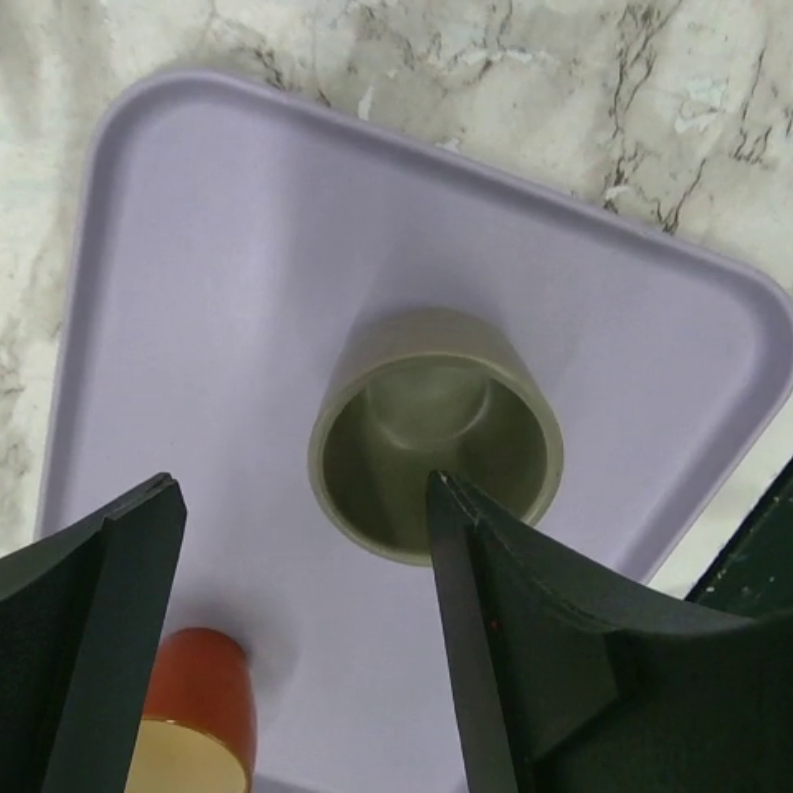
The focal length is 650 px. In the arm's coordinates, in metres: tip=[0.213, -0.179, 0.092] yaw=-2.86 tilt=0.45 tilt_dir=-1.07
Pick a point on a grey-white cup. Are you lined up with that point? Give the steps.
Grey-white cup: at (433, 392)
Spot straight below the gripper: (315, 442)
Offset right in the picture ~ 0.033 m
Offset up in the picture ~ -0.008 m (measured parallel to the ground, though from here the point appears above the landing spot)
Picture right, in the arm's axes = (cos(yaw), sin(yaw)) = (cos(-2.86), sin(-2.86)) = (-0.961, -0.278)
Picture up, in the arm's axes = (-sin(yaw), cos(yaw)) = (0.278, -0.961)
Move = offset right * picture right + offset up * picture up = 0.033 * (-0.961, -0.278) + (-0.008) * (0.278, -0.961) = (-0.034, -0.001) m
Target = tip + move = (0.213, -0.179) + (-0.034, -0.001) = (0.179, -0.180) m
Distance to move = sqrt((-0.034)**2 + (-0.001)**2) = 0.034 m
Lined up (within 0.02 m)? 0.034 >= 0.02, so no
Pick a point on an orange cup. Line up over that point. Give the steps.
Orange cup: at (194, 747)
Spot straight below the gripper: (315, 442)
Offset right in the picture ~ -0.046 m
Offset up in the picture ~ -0.128 m
Picture right, in the arm's axes = (cos(yaw), sin(yaw)) = (cos(-2.86), sin(-2.86)) = (-0.961, -0.278)
Picture up, in the arm's axes = (-sin(yaw), cos(yaw)) = (0.278, -0.961)
Move = offset right * picture right + offset up * picture up = -0.046 * (-0.961, -0.278) + (-0.128) * (0.278, -0.961) = (0.009, 0.136) m
Target = tip + move = (0.213, -0.179) + (0.009, 0.136) = (0.222, -0.043) m
Distance to move = sqrt(0.009**2 + 0.136**2) = 0.136 m
Already lined up (within 0.02 m)? 0.136 >= 0.02, so no
